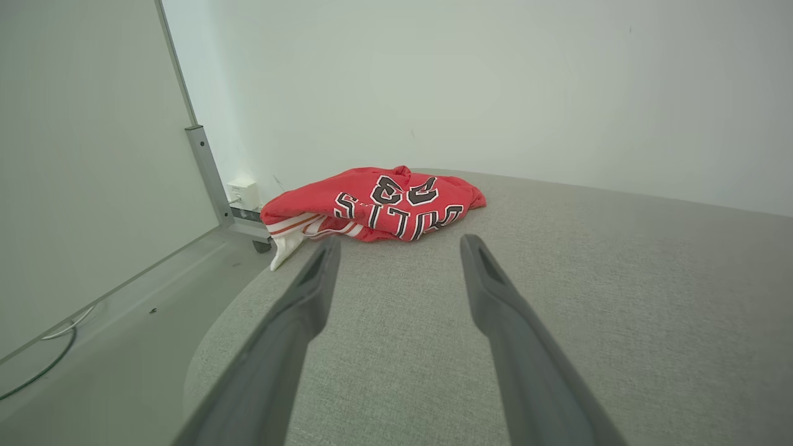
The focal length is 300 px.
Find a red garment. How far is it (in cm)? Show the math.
Location: (373, 203)
Endpoints: (265, 205), (485, 202)
Apparent size = sqrt((485 - 265)^2 + (205 - 202)^2) = 220 px
Actual size: about 27.7 cm
Depth = focal length * actual size / apparent size = 300 * 27.7 / 220 = 37.8 cm
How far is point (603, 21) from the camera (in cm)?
51.0
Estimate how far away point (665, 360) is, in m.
0.219
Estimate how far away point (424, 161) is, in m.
0.742
